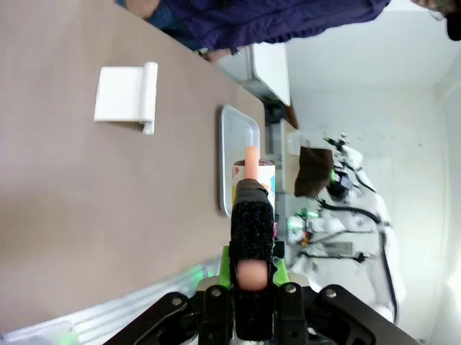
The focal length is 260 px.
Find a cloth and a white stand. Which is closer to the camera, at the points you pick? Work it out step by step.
Cloth: pixel (315, 161), depth: about 73.3 cm
White stand: pixel (127, 89), depth: about 43.7 cm
Comparison: 43.7 < 73.3
Closer to the camera: white stand
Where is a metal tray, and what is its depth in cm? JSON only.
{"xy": [239, 131], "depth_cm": 89.7}
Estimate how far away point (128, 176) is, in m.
0.495
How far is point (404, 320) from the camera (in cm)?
274.9
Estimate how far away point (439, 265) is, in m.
2.595
